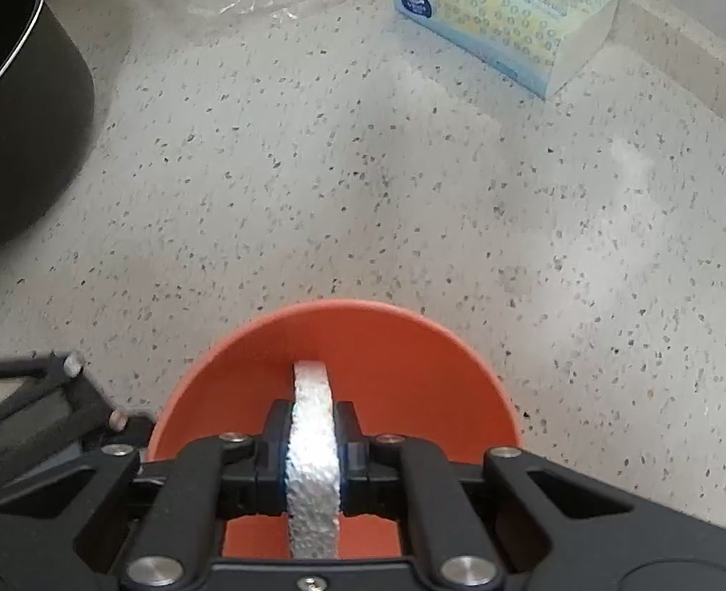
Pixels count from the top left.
> What's the distance from my viewpoint to point (420,200)?
295 millimeters
> dist point (541,486) to point (526,443)?
171 millimeters
> Between point (541,486) and point (697,375), what's closest to the camera?
Point (541,486)
